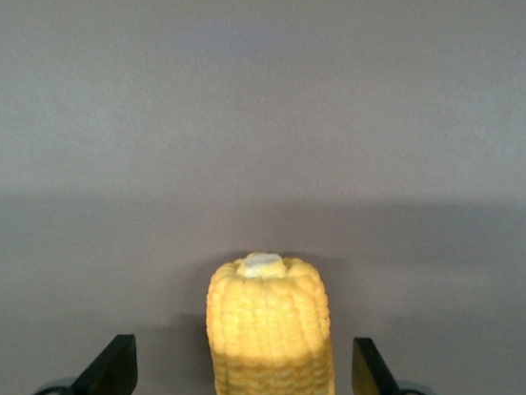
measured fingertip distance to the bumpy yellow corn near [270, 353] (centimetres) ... 2.9
